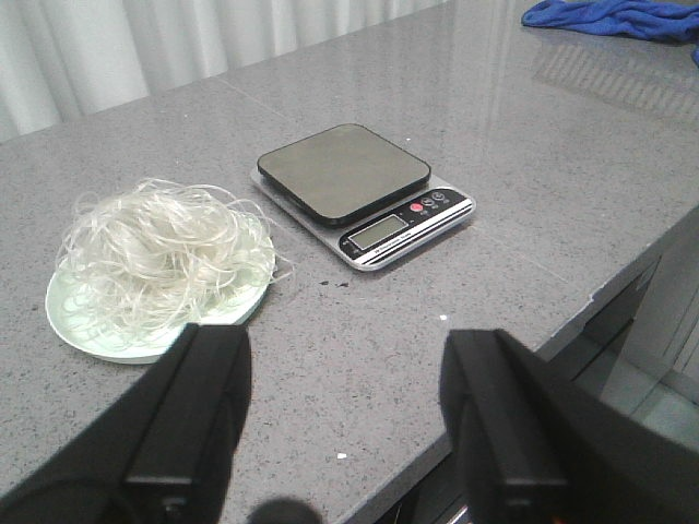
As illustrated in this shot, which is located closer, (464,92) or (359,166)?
(359,166)

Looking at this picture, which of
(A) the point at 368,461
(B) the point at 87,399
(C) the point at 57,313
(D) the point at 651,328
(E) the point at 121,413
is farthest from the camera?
(D) the point at 651,328

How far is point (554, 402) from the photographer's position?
3.26 inches

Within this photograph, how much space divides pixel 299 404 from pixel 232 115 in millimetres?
466

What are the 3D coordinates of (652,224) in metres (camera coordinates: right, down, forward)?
(0.285, -0.013, 0.509)

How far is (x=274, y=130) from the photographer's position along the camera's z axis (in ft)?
2.240

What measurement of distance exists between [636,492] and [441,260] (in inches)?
16.44

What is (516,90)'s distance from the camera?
750mm

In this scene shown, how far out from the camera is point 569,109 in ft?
2.289

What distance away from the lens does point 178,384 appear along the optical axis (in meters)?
0.091

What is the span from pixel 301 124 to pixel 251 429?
1.425 feet

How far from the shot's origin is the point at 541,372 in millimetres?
91

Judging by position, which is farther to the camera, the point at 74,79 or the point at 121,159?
the point at 74,79

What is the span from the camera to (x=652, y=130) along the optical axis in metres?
0.647

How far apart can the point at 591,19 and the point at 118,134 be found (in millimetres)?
784

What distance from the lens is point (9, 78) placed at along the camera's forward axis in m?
0.660

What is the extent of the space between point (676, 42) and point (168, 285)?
88.0cm

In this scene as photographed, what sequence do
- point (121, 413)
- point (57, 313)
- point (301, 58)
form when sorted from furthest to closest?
point (301, 58) > point (57, 313) > point (121, 413)

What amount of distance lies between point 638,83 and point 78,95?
780 mm

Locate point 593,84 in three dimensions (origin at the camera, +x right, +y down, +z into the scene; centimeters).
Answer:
(34.0, -21.4, 75.5)

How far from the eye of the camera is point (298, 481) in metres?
0.328

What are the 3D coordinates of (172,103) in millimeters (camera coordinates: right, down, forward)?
(-251, -190, 758)

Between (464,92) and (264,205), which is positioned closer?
(264,205)
